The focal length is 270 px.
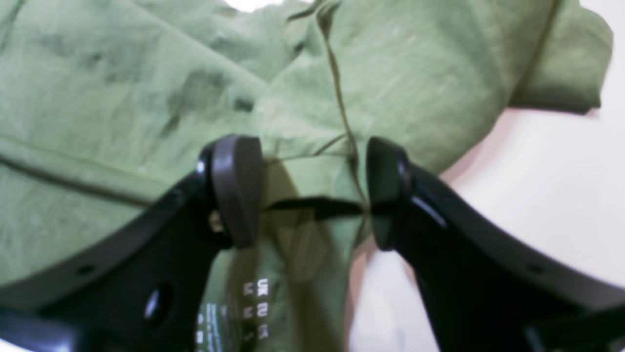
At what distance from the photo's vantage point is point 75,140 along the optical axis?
171 mm

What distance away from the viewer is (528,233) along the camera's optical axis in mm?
132

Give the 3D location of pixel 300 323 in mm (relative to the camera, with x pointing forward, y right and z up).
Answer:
(134, -6, -74)

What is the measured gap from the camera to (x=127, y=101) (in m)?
0.168

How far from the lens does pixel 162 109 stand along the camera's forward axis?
0.159 m

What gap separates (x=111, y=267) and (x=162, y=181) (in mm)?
117

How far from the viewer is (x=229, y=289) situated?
5.12 inches

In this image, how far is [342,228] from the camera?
130mm

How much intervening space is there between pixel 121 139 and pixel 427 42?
181 mm

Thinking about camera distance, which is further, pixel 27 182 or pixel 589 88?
pixel 27 182

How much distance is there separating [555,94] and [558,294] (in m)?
0.133

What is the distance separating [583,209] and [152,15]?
270 millimetres

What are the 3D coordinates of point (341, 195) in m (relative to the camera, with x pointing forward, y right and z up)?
(0.119, 0.012, -0.009)

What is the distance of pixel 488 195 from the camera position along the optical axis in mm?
136

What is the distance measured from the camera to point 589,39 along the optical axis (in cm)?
13.1

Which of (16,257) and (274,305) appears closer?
(274,305)

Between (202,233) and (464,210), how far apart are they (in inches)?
3.02

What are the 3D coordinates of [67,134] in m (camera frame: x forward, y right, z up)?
(0.173, -0.161, 0.028)

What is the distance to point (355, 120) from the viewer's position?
0.126 m

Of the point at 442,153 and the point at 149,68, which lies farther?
the point at 149,68

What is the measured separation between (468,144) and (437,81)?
3.2cm
